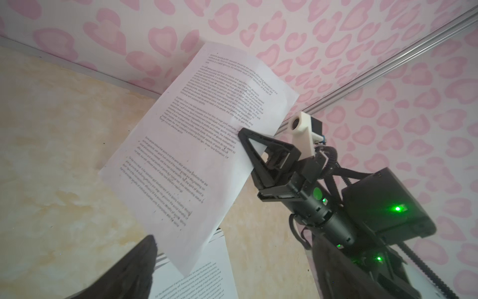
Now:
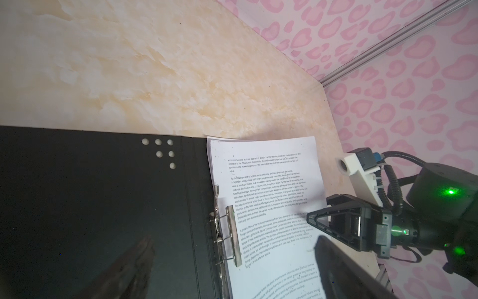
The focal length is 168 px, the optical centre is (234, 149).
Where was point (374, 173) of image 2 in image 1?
moved
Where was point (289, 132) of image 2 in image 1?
hidden
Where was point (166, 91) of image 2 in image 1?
[77, 237]
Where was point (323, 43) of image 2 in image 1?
hidden
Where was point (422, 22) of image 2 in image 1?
[335, 95]
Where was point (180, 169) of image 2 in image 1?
out of view
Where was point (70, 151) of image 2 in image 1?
out of view
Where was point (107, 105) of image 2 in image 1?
out of view
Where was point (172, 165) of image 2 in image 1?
out of view
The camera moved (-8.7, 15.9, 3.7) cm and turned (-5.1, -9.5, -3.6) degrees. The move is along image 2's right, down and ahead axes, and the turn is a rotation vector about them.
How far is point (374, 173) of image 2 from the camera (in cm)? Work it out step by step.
In image 1: it moved, so can't triangulate
Estimated depth: about 26.7 cm
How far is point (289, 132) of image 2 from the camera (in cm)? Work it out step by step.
In image 1: hidden, so can't triangulate
Estimated depth: about 44.0 cm
